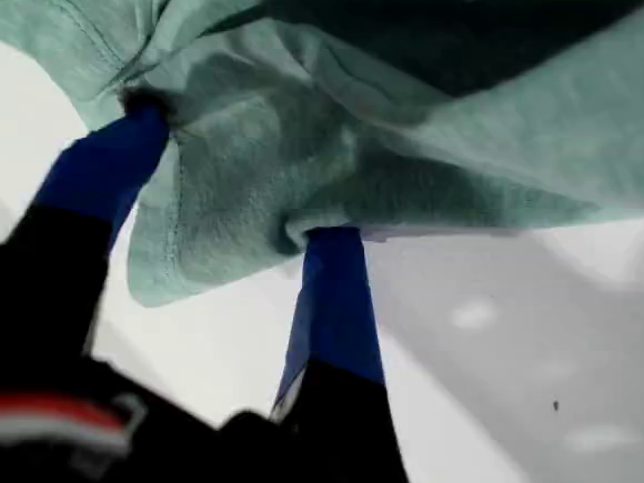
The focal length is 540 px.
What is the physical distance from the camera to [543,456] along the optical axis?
0.543 feet

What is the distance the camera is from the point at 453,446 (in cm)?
17.8

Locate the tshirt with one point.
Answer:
(430, 122)

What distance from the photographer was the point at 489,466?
17.6 centimetres

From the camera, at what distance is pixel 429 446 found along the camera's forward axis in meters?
0.183
